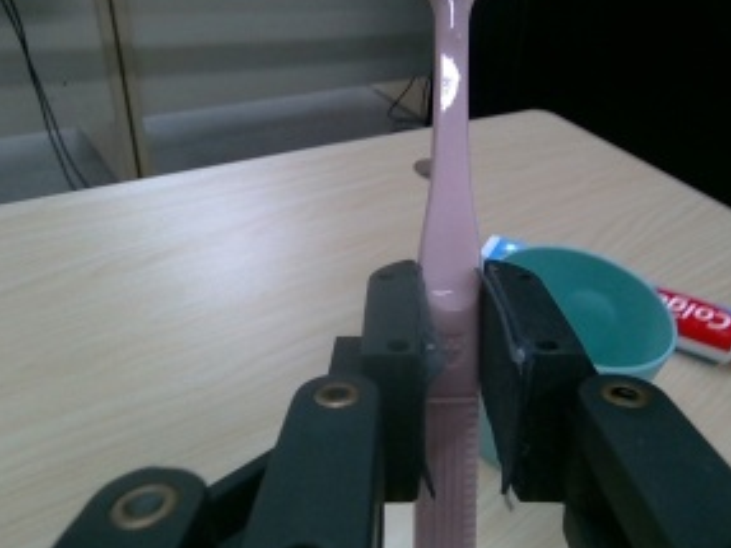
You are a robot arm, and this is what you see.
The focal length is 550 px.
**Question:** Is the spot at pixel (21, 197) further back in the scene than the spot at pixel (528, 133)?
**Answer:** Yep

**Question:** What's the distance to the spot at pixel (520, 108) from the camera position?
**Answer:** 1.498 meters

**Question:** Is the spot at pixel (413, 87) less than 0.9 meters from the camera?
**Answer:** Nope

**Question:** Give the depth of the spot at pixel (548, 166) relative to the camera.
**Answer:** 0.585 meters

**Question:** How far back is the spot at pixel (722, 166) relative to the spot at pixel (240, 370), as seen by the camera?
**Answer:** 0.780 meters

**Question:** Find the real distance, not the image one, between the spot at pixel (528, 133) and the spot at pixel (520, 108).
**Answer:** 0.928 meters

